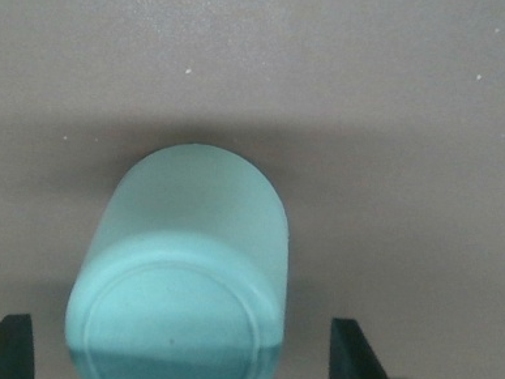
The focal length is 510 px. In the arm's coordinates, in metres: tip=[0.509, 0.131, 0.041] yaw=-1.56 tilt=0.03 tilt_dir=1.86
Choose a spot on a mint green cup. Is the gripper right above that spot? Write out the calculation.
Mint green cup: pixel (178, 322)
Spot straight below the gripper: (186, 331)
Gap right in the picture ≈ 0.001 m
Gap up in the picture ≈ 0.022 m
Picture right, in the arm's axes = (cos(yaw), sin(yaw)) = (cos(-1.56), sin(-1.56)) = (0.011, -1.000)
Picture up, in the arm's axes = (-sin(yaw), cos(yaw)) = (1.000, 0.011)
Move = gap right * picture right + gap up * picture up = 0.001 * (0.011, -1.000) + 0.022 * (1.000, 0.011) = (0.022, -0.001) m
Target = tip + move = (0.509, 0.131) + (0.022, -0.001) = (0.531, 0.130) m
Distance to move = sqrt(0.022^2 + (-0.001)^2) = 0.022 m
Lined up (within 0.02 m)? 0.022 >= 0.02, so no
